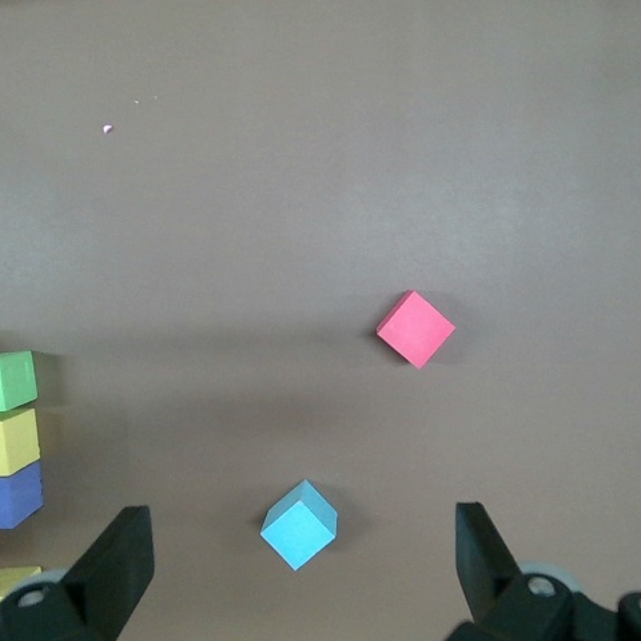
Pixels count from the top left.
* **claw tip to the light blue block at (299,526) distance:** 436 millimetres.
